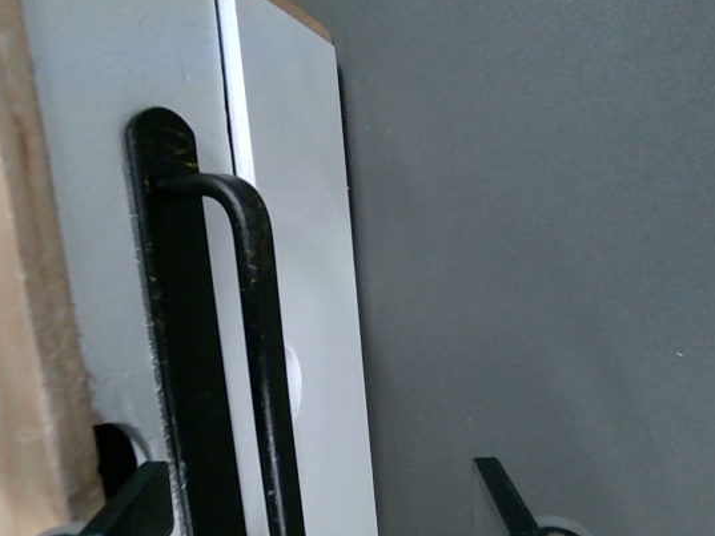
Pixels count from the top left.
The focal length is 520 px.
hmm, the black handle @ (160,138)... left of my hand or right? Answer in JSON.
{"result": "left"}
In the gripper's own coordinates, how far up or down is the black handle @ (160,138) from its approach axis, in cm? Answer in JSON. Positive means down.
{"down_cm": -11.2}
